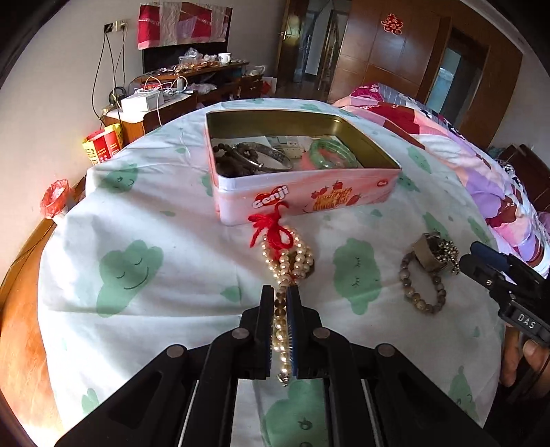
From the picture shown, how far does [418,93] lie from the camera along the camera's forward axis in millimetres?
1875

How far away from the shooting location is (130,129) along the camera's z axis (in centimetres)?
85.6

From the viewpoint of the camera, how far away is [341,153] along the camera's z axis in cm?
24.7

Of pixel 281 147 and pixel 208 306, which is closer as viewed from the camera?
pixel 208 306

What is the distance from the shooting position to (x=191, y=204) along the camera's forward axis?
175mm

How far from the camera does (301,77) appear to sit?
3423 mm

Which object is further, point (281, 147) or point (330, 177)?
point (281, 147)

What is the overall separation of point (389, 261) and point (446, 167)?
34.1cm

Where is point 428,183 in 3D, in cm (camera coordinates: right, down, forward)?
(25.4, -9.0, 28.1)

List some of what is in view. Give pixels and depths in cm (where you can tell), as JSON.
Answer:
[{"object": "green bangle", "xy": [330, 153]}, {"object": "silver bangle", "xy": [265, 155]}, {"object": "cluttered desk", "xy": [193, 79], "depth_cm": 106.5}, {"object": "pink Genji tin", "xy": [303, 198], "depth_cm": 17.6}]

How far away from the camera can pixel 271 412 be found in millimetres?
84

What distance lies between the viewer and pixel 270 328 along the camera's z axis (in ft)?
0.25

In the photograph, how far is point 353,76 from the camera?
85.36 inches

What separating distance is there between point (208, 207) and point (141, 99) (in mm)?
1041

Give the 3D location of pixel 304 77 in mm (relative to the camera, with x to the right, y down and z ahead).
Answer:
(603, -3508, 3649)

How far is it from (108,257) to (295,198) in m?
0.16

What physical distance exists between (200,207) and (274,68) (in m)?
3.30

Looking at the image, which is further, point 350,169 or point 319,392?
point 350,169
